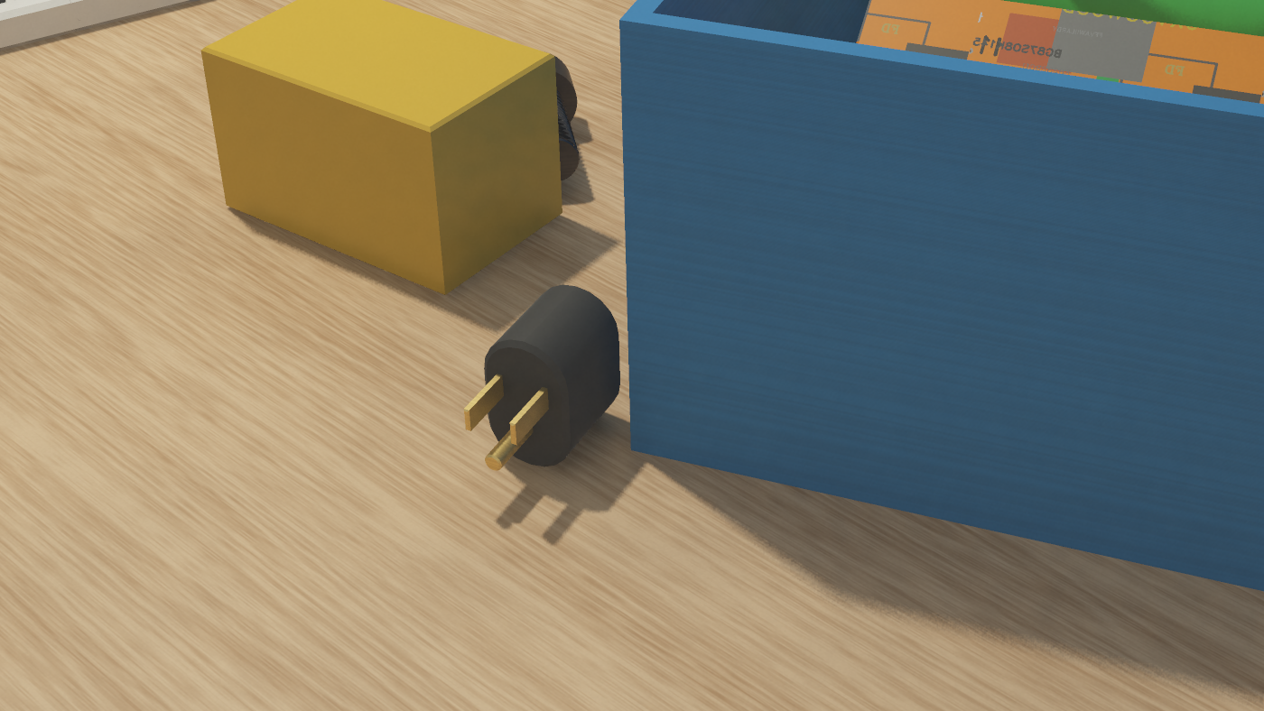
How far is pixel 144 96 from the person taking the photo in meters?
0.664

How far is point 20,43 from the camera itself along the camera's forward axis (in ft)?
2.283

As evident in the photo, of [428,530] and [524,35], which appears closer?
[428,530]

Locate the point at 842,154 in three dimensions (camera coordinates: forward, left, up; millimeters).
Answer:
(429, -46, 44)

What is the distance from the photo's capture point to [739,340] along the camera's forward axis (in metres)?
0.467

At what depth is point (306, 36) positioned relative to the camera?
575mm

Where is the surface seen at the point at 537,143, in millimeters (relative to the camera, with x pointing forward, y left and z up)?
(571, 27, 62)

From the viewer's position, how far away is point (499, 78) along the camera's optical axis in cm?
55.1

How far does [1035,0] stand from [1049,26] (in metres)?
0.107

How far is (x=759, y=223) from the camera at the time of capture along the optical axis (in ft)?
1.466

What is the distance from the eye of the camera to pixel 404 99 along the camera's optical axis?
54.2 cm

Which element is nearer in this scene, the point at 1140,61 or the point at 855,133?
the point at 855,133

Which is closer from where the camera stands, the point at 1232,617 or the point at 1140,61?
the point at 1232,617

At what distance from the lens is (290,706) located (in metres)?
0.428

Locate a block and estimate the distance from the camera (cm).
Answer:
(387, 134), 53.9 cm

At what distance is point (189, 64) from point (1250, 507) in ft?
1.325

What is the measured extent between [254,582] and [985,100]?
0.202m

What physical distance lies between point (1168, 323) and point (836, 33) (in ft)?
0.662
